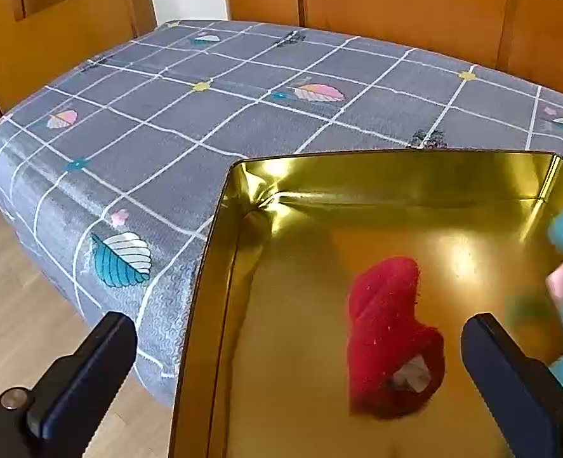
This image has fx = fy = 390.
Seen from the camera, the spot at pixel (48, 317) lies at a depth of 865 mm.
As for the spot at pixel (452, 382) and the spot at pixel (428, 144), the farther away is the spot at pixel (428, 144).
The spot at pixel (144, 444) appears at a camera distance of 672 mm.
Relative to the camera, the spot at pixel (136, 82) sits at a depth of 548 mm.
